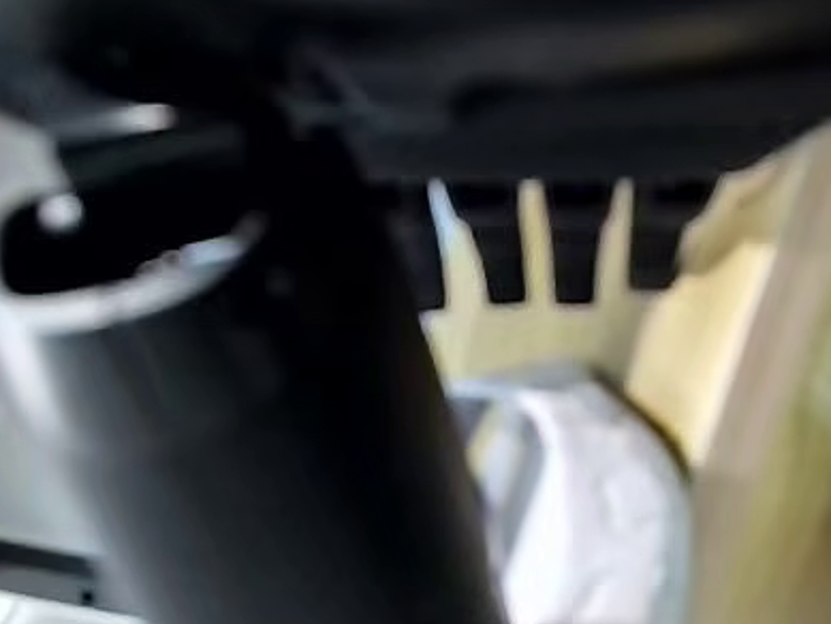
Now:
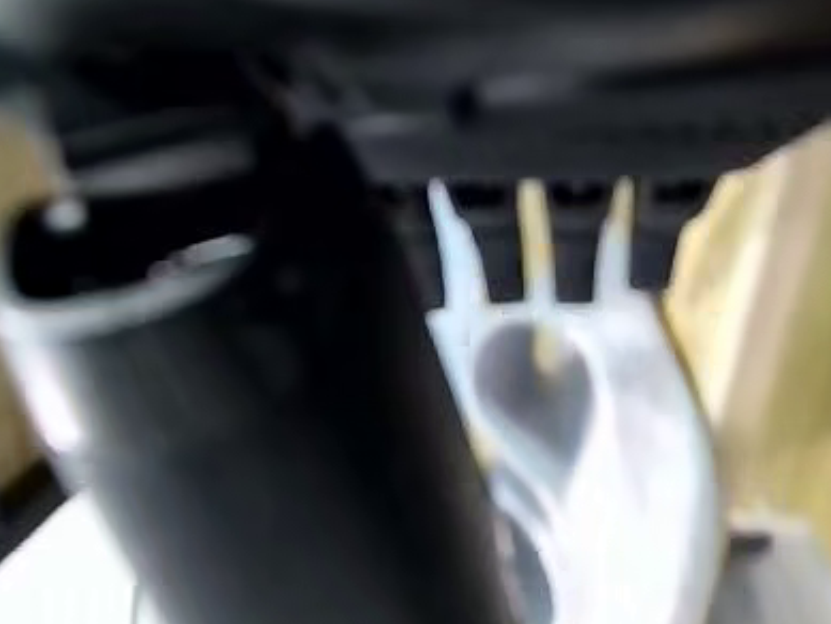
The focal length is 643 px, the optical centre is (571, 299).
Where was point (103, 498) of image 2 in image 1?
on the gripper
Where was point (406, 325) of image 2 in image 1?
on the gripper
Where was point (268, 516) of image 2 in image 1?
on the gripper
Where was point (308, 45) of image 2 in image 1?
on the gripper
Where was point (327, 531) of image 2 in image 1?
on the gripper
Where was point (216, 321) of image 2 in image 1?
on the gripper
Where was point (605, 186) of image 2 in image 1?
on the gripper
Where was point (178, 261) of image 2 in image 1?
on the gripper
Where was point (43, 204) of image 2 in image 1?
on the gripper
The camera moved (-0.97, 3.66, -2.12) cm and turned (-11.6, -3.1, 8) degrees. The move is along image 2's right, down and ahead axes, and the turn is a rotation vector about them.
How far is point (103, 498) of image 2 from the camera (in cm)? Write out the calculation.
Same point in image 1: it moves with the camera, so can't triangulate
Depth ~ 6.8 cm
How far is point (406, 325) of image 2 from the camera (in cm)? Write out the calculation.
Same point in image 1: it moves with the camera, so can't triangulate
Depth ~ 7.4 cm
